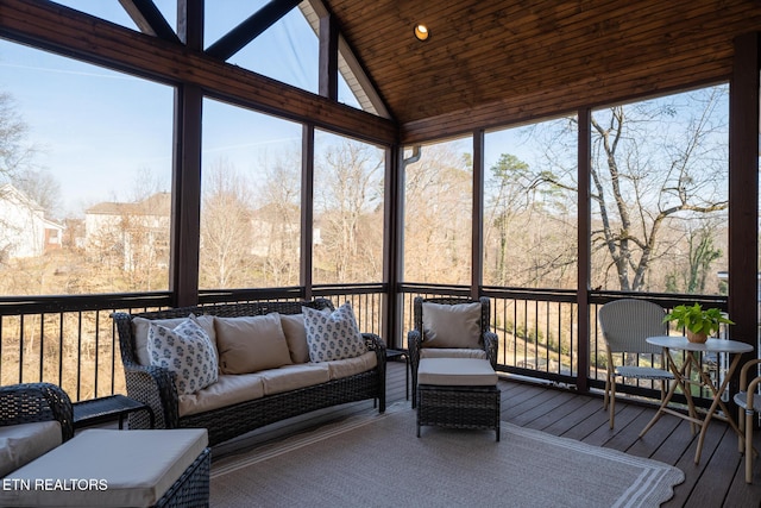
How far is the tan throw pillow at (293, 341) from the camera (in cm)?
379.5
